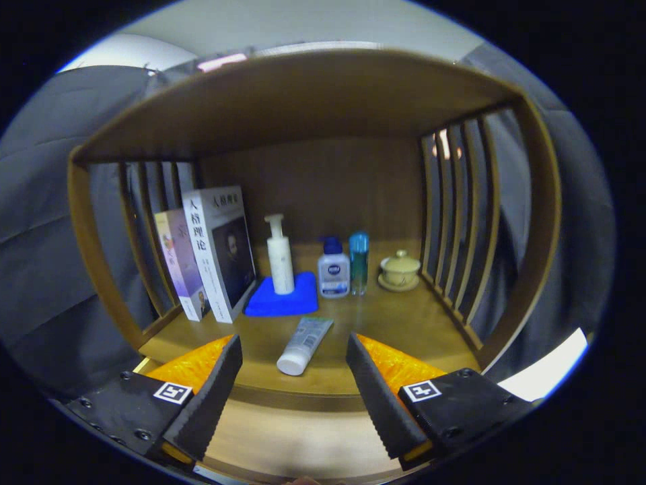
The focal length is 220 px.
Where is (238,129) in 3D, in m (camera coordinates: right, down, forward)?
(-0.127, -0.208, 0.288)

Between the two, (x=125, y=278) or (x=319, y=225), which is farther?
(x=125, y=278)

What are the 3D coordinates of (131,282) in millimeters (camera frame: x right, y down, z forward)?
(-730, 171, 596)

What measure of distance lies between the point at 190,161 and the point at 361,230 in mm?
443

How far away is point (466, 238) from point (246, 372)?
383 millimetres

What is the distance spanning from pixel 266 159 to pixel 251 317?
0.382m

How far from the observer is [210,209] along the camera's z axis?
31.0cm

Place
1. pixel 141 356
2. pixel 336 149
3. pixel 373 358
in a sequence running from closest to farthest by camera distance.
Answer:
pixel 373 358 < pixel 141 356 < pixel 336 149

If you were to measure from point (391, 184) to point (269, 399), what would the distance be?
0.497 metres

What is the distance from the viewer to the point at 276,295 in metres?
0.417

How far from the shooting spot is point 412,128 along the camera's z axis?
33.4cm

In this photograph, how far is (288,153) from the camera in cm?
44.6

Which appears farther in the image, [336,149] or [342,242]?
[342,242]

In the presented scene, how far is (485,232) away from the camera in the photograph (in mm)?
236

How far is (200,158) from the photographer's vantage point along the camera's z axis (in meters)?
0.432

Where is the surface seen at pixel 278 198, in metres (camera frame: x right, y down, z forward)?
(-0.097, -0.114, 0.478)

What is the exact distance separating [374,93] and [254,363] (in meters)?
0.422

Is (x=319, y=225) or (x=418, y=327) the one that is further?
(x=319, y=225)

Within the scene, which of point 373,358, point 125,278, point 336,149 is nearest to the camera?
point 373,358

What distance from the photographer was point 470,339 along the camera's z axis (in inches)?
9.49

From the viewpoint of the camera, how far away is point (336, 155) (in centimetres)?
44.3

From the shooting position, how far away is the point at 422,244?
1.556ft

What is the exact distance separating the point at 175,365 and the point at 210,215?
11.07 inches
